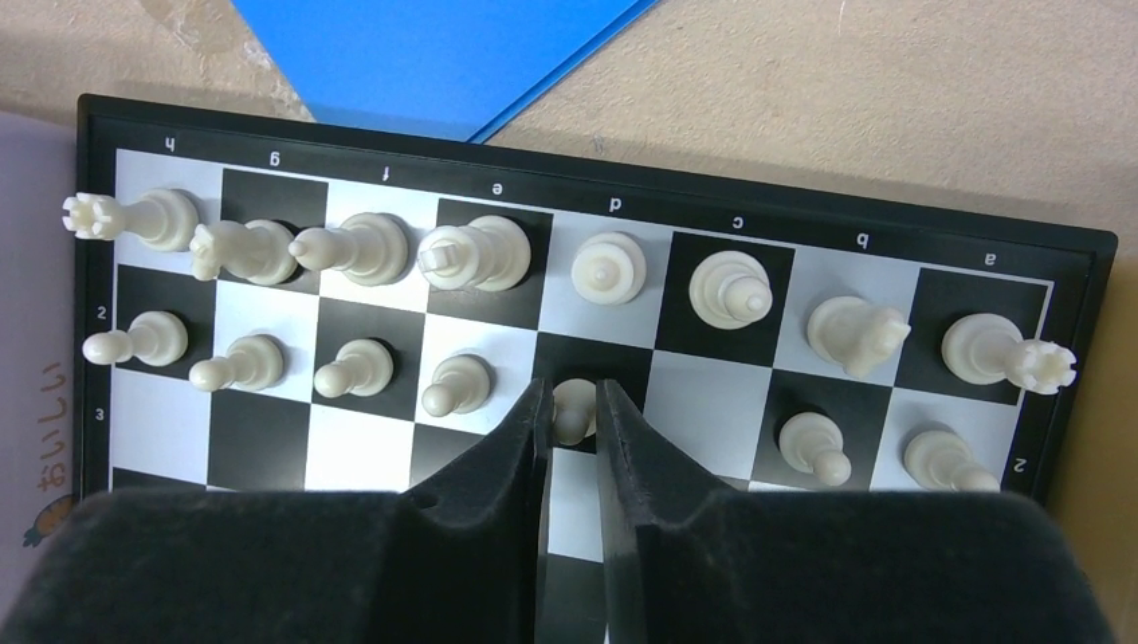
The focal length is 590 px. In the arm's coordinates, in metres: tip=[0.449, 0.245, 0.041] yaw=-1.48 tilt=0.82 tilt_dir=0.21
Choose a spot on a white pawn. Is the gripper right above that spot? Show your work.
White pawn: pixel (156, 338)
Going straight down, the gripper lands at: (574, 388)
Offset right in the image ≈ -0.119 m
Offset up in the image ≈ 0.012 m
Image right, in the arm's axes = (cos(yaw), sin(yaw)) = (cos(-1.48), sin(-1.48)) = (0.091, -0.996)
Image up, in the arm's axes = (-sin(yaw), cos(yaw)) = (0.996, 0.091)
Move = offset right × image right + offset up × image up = -0.119 × (0.091, -0.996) + 0.012 × (0.996, 0.091) = (0.001, 0.120) m
Target = tip + move = (0.449, 0.245) + (0.001, 0.120) = (0.450, 0.365) m
Length of the move = √(0.001² + 0.120²) = 0.120 m
Lined up (within 0.02 m)? 0.120 ≥ 0.02, so no
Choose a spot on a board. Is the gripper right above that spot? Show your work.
Board: pixel (717, 383)
Going straight down, the gripper lands at: (574, 388)
Offset right in the image ≈ 0.037 m
Offset up in the image ≈ 0.001 m
Image right, in the arm's axes = (cos(yaw), sin(yaw)) = (cos(-1.48), sin(-1.48)) = (0.091, -0.996)
Image up, in the arm's axes = (-sin(yaw), cos(yaw)) = (0.996, 0.091)
Move = offset right × image right + offset up × image up = 0.037 × (0.091, -0.996) + 0.001 × (0.996, 0.091) = (0.004, -0.037) m
Target = tip + move = (0.449, 0.245) + (0.004, -0.037) = (0.453, 0.208) m
Length of the move = √(0.004² + (-0.037)²) = 0.037 m
Lined up (within 0.02 m)? 0.037 ≥ 0.02, so no
